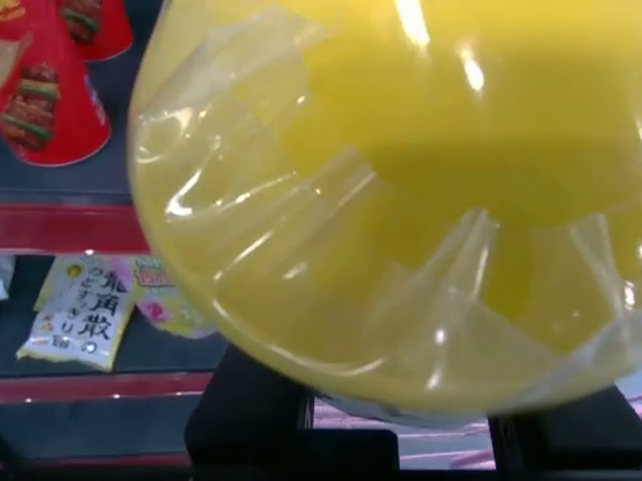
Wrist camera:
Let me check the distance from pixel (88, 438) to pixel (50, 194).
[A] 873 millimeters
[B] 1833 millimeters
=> [A]
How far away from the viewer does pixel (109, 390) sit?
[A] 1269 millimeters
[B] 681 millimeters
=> [B]
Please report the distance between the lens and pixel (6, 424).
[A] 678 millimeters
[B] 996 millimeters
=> [B]
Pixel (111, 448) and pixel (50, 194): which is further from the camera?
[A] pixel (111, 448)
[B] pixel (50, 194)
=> [A]
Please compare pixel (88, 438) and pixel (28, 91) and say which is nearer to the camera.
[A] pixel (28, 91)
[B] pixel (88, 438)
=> [A]
